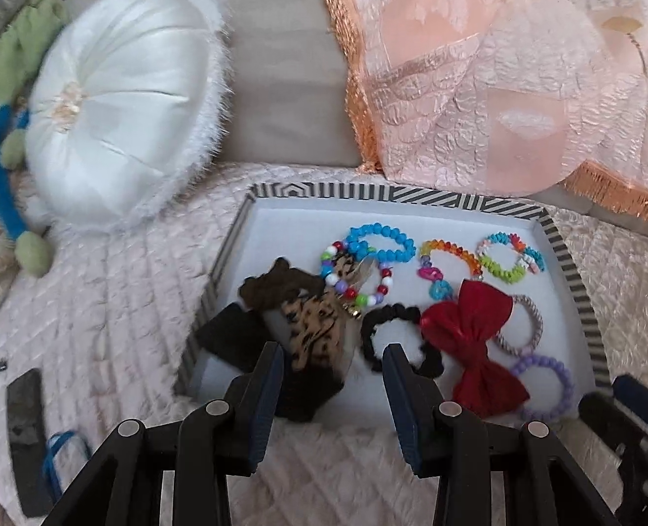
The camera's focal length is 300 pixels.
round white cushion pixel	(122, 105)
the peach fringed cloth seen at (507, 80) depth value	25.8 centimeters.
